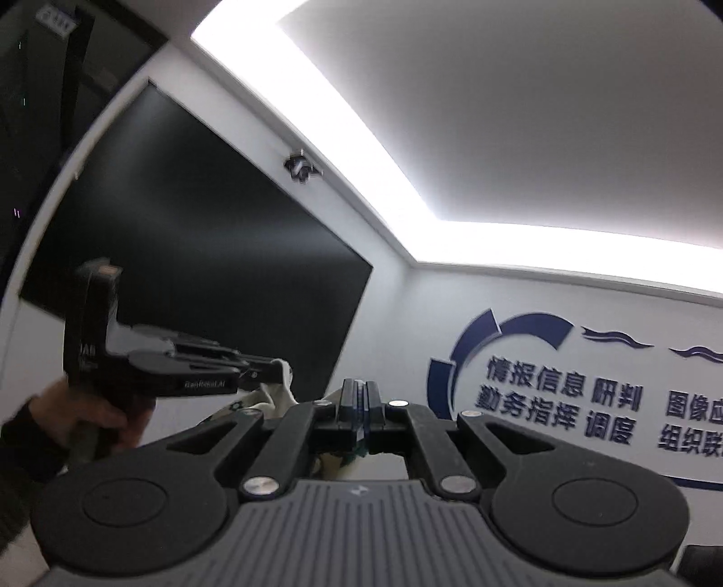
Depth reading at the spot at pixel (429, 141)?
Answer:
2.12 m
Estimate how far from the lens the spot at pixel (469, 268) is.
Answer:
3.21 m
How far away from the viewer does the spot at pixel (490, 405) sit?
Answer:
2.59 m
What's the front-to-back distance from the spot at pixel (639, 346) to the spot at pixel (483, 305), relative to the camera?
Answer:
0.97 m
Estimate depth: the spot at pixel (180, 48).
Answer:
1.51 m
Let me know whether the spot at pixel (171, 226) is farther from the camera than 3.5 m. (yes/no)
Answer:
no
